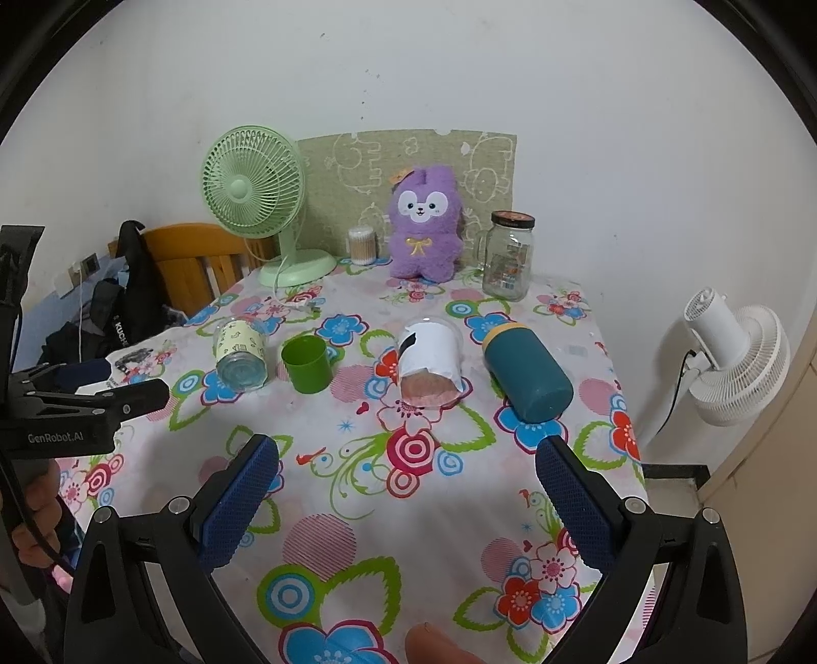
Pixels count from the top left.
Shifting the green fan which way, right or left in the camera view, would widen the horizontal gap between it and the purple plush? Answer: Left
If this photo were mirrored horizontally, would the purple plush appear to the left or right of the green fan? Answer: Left
